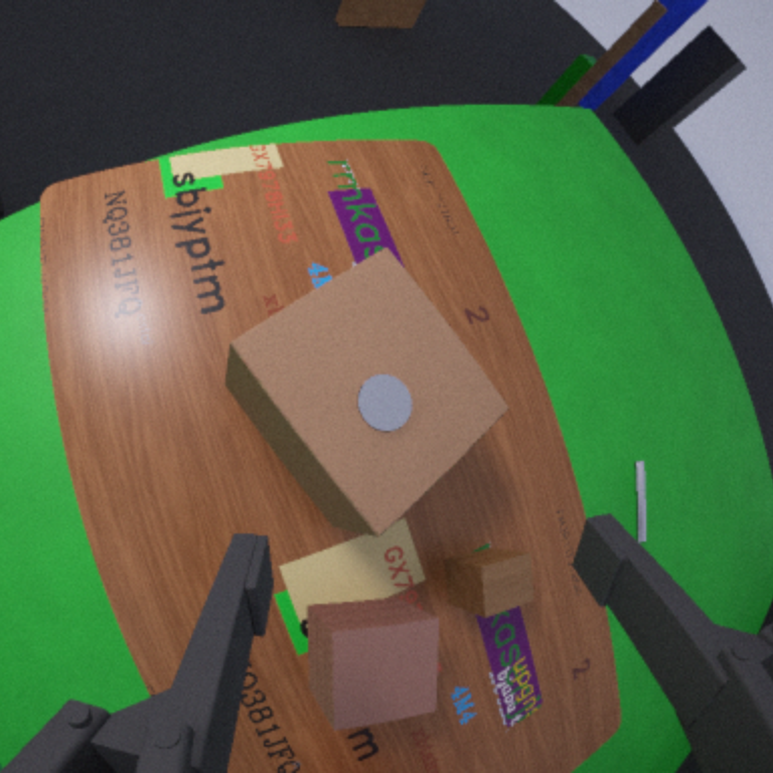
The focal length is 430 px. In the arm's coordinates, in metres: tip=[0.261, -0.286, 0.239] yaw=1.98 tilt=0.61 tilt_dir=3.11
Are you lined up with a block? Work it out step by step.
Block: at (373, 661)
Spot straight below the gripper: (309, 524)
Offset right in the picture ~ 0.017 m
Offset up in the picture ~ -0.065 m
Picture right, in the arm's axes = (cos(yaw), sin(yaw)) = (cos(1.98), sin(1.98)) = (-0.398, 0.917)
Picture up, in the arm's axes = (-sin(yaw), cos(yaw)) = (-0.917, -0.398)
Move = offset right * picture right + offset up * picture up = 0.017 * (-0.398, 0.917) + (-0.065) * (-0.917, -0.398) = (0.053, 0.041) m
Goal = tip + move = (0.261, -0.286) + (0.053, 0.041) = (0.314, -0.245) m
Distance to move = sqrt(0.053**2 + 0.041**2) = 0.067 m
Lined up (within 0.02 m)? 0.067 >= 0.02, so no
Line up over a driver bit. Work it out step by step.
Driver bit: at (641, 502)
Spot straight below the gripper: (309, 524)
Offset right in the picture ~ 0.294 m
Offset up in the picture ~ -0.009 m (measured in the arm's xy plane; from this camera angle, the point appears above the landing spot)
Picture right, in the arm's axes = (cos(yaw), sin(yaw)) = (cos(1.98), sin(1.98)) = (-0.398, 0.917)
Picture up, in the arm's axes = (-sin(yaw), cos(yaw)) = (-0.917, -0.398)
Move = offset right * picture right + offset up * picture up = 0.294 * (-0.398, 0.917) + (-0.009) * (-0.917, -0.398) = (-0.109, 0.273) m
Goal = tip + move = (0.261, -0.286) + (-0.109, 0.273) = (0.152, -0.013) m
Distance to move = sqrt((-0.109)**2 + 0.273**2) = 0.294 m
Lined up already (within 0.02 m)? 0.294 >= 0.02, so no
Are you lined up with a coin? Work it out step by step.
Coin: at (385, 403)
Spot straight below the gripper: (309, 524)
Offset right in the picture ~ 0.018 m
Offset up in the picture ~ 0.056 m
Picture right, in the arm's axes = (cos(yaw), sin(yaw)) = (cos(1.98), sin(1.98)) = (-0.398, 0.917)
Picture up, in the arm's axes = (-sin(yaw), cos(yaw)) = (-0.917, -0.398)
Move = offset right * picture right + offset up * picture up = 0.018 * (-0.398, 0.917) + 0.056 * (-0.917, -0.398) = (-0.059, -0.006) m
Goal = tip + move = (0.261, -0.286) + (-0.059, -0.006) = (0.202, -0.292) m
Distance to move = sqrt((-0.059)**2 + (-0.006)**2) = 0.059 m
Lined up (within 0.02 m)? 0.059 >= 0.02, so no
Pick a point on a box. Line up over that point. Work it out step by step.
Box: at (327, 383)
Spot straight below the gripper: (309, 524)
Offset right in the picture ~ -0.008 m (measured in the arm's xy plane; from this camera angle, the point appears right of the landing spot)
Offset up in the picture ~ 0.064 m
Picture right, in the arm's axes = (cos(yaw), sin(yaw)) = (cos(1.98), sin(1.98)) = (-0.398, 0.917)
Picture up, in the arm's axes = (-sin(yaw), cos(yaw)) = (-0.917, -0.398)
Move = offset right * picture right + offset up * picture up = -0.008 * (-0.398, 0.917) + 0.064 * (-0.917, -0.398) = (-0.056, -0.033) m
Goal = tip + move = (0.261, -0.286) + (-0.056, -0.033) = (0.205, -0.319) m
Distance to move = sqrt((-0.056)**2 + (-0.033)**2) = 0.065 m
Lined up already (within 0.02 m)? 0.065 >= 0.02, so no
